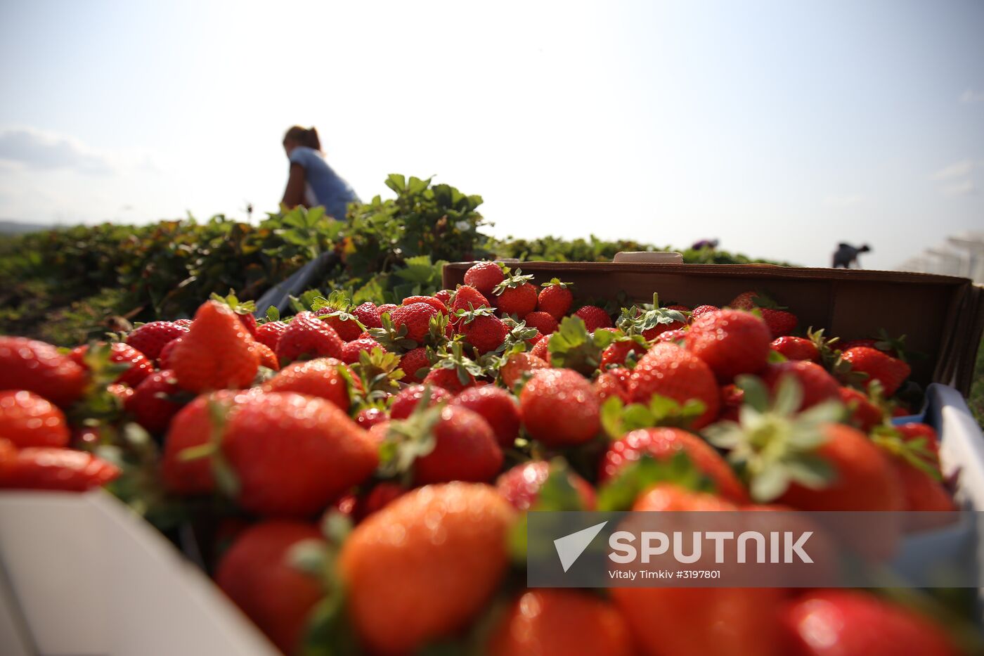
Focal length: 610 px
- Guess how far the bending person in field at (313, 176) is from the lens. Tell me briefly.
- Along the camera's viewing axis, the bending person in field at (313, 176) is 3.99m out.
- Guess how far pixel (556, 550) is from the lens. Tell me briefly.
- Along the camera's viewing axis, pixel (556, 550) is 1.04m out.
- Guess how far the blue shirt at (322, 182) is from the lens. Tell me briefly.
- Along the camera's viewing axis, the blue shirt at (322, 182) is 4.01m out.
